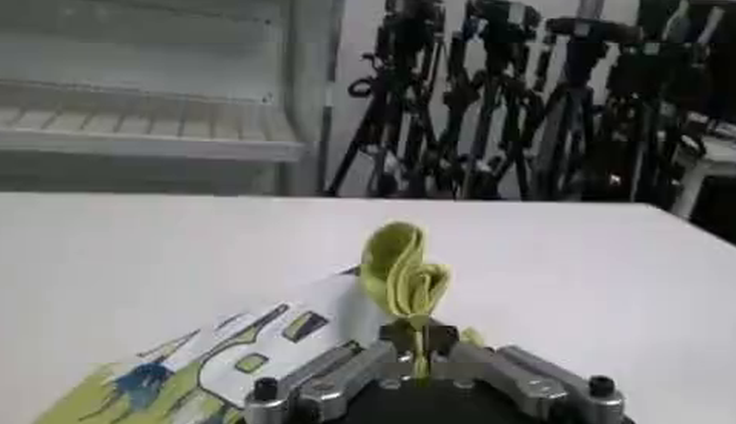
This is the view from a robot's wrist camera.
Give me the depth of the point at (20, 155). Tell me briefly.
From where the picture was taken, the point at (20, 155) is about 122.5 cm away.
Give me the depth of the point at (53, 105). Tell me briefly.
From where the picture was taken, the point at (53, 105) is about 106.2 cm away.
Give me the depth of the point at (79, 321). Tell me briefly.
From where the picture was taken, the point at (79, 321) is about 35.6 cm away.
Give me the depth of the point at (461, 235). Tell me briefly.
From where the picture was taken, the point at (461, 235) is about 58.5 cm away.
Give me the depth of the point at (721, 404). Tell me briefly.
From where the picture was taken, the point at (721, 404) is about 35.8 cm away.
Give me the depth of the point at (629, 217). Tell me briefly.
From where the picture was taken, the point at (629, 217) is about 72.8 cm away.
